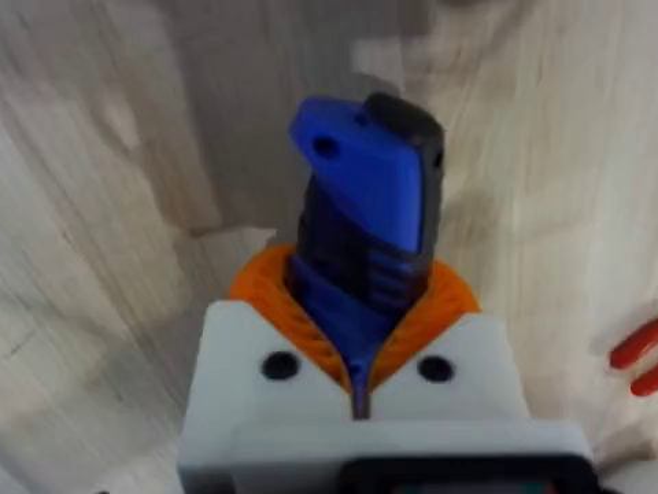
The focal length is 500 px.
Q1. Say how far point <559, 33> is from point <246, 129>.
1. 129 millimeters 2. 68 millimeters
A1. 1

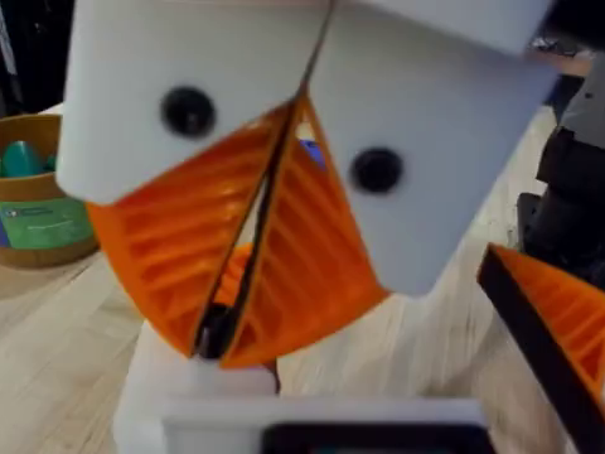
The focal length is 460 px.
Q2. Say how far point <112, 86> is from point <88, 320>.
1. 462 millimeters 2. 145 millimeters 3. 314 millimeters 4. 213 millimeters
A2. 3

